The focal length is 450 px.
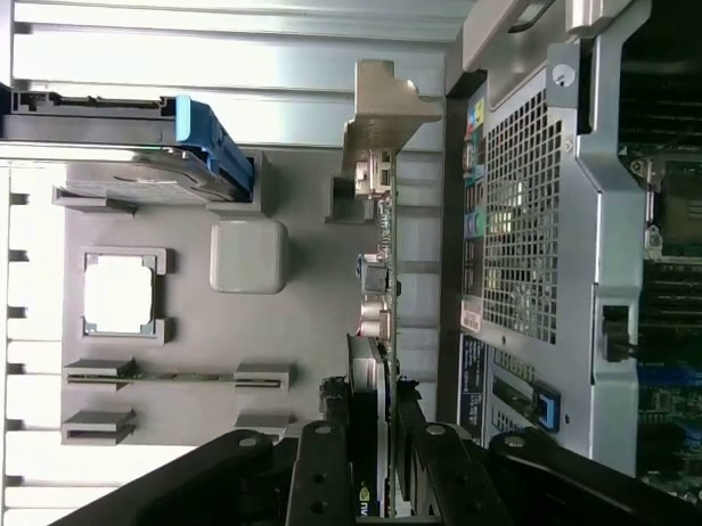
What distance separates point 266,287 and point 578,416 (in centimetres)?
12.4

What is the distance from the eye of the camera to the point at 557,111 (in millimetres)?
183

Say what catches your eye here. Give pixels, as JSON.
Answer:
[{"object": "gpu", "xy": [377, 295]}]

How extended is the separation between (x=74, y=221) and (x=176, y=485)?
0.922 ft

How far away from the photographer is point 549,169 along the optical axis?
0.189m

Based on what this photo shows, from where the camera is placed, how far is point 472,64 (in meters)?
0.259

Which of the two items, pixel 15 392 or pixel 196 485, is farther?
pixel 15 392

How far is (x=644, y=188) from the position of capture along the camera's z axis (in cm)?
30.8

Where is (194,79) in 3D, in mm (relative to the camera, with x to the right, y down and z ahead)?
(-111, -130, 314)

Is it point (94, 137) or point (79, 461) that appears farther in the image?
point (79, 461)

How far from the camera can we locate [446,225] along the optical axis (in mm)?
306

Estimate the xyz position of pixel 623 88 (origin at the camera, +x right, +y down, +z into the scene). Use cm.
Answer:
(18.7, -12.0, 30.7)

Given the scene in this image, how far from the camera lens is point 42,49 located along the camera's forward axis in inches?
12.32

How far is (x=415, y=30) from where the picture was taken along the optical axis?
31.8 centimetres

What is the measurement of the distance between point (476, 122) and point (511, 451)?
23.1cm

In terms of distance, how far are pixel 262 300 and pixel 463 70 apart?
0.196 meters

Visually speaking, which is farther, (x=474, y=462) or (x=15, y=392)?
(x=15, y=392)

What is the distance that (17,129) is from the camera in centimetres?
15.9
